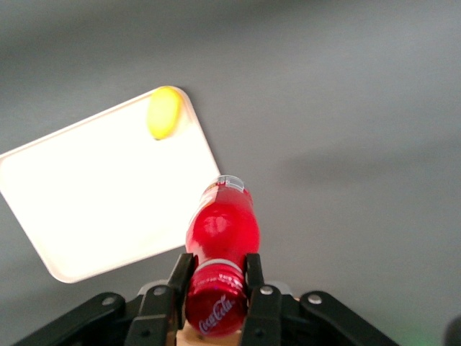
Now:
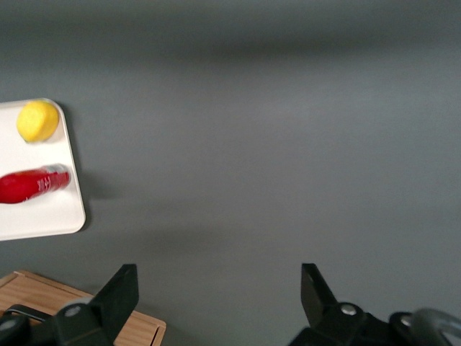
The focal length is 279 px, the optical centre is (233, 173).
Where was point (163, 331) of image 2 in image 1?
hidden
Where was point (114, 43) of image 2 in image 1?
out of view
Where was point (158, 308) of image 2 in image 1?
[335, 288]
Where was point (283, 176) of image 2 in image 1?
out of view
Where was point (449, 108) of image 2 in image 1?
out of view
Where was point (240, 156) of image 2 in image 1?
[408, 88]
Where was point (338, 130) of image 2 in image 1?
out of view
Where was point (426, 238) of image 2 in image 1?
out of view
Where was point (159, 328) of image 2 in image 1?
hidden
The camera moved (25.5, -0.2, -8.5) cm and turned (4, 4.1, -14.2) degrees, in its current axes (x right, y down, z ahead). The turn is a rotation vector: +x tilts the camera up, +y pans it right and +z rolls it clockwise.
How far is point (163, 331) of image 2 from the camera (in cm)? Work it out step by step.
Same point in image 1: hidden, so can't triangulate
Depth: about 57.8 cm
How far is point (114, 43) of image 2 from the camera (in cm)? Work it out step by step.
Same point in image 1: out of view, so can't triangulate
Depth: about 52.1 cm
